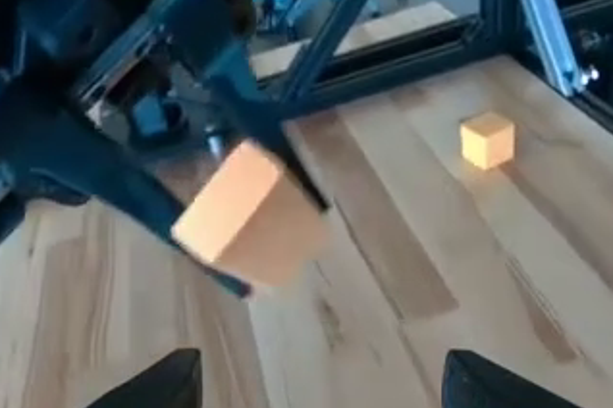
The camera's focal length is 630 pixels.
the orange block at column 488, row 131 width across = 40 mm
